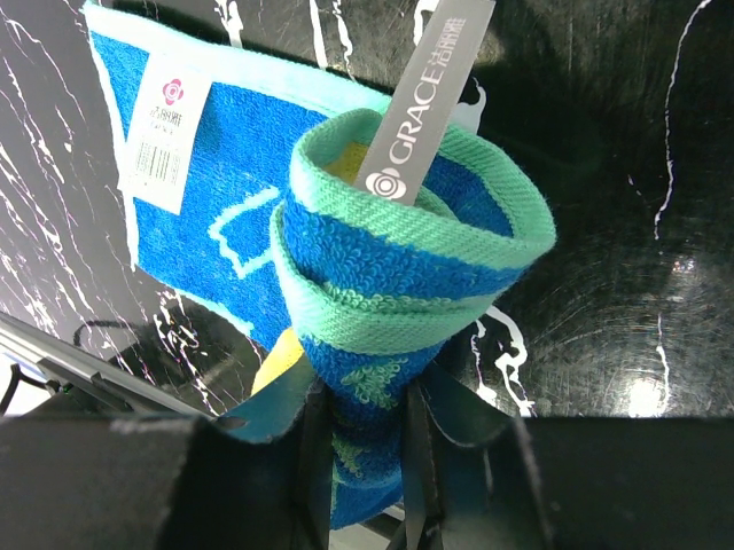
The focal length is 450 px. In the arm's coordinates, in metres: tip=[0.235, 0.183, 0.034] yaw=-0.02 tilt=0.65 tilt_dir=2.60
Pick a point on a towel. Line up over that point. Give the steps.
Towel: at (254, 246)
Spot straight below the gripper: (405, 301)
Gap right in the image ~ -0.068 m
Gap up in the image ~ 0.007 m
Image right, in the arm's axes = (cos(yaw), sin(yaw)) = (cos(-0.02), sin(-0.02)) = (1.000, -0.020)
Image up, in the arm's axes = (-sin(yaw), cos(yaw)) = (0.020, 1.000)
Move = gap right * image right + gap up * image up = -0.068 * (1.000, -0.020) + 0.007 * (0.020, 1.000) = (-0.068, 0.008) m
Target = tip + move = (0.235, 0.183) + (-0.068, 0.008) = (0.167, 0.191) m
Length of the move = sqrt((-0.068)**2 + 0.008**2) = 0.068 m
Already lined up (within 0.02 m)? 0.068 >= 0.02, so no
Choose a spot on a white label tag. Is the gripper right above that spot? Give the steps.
White label tag: at (172, 94)
Spot straight below the gripper: (405, 301)
Gap right in the image ~ -0.093 m
Gap up in the image ~ 0.067 m
Image right, in the arm's axes = (cos(yaw), sin(yaw)) = (cos(-0.02), sin(-0.02)) = (1.000, -0.020)
Image up, in the arm's axes = (-sin(yaw), cos(yaw)) = (0.020, 1.000)
Move = gap right * image right + gap up * image up = -0.093 * (1.000, -0.020) + 0.067 * (0.020, 1.000) = (-0.092, 0.069) m
Target = tip + move = (0.235, 0.183) + (-0.092, 0.069) = (0.143, 0.252) m
Length of the move = sqrt((-0.092)**2 + 0.069**2) = 0.115 m
Lined up (within 0.02 m)? 0.115 >= 0.02, so no
